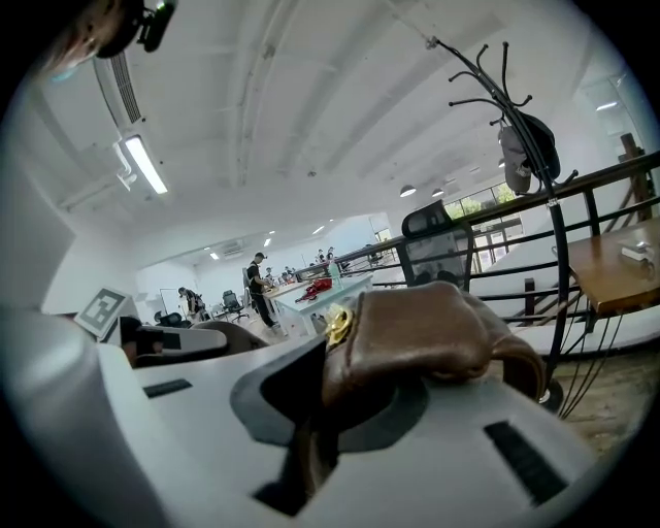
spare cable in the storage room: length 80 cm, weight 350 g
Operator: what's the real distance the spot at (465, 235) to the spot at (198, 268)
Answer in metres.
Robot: 7.17
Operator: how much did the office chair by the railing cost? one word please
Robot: unknown
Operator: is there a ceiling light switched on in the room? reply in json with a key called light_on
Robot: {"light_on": true}
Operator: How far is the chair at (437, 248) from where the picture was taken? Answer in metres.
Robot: 0.77
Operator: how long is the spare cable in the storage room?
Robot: the spare cable is 80 cm long.
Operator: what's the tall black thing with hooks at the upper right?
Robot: a coat rack
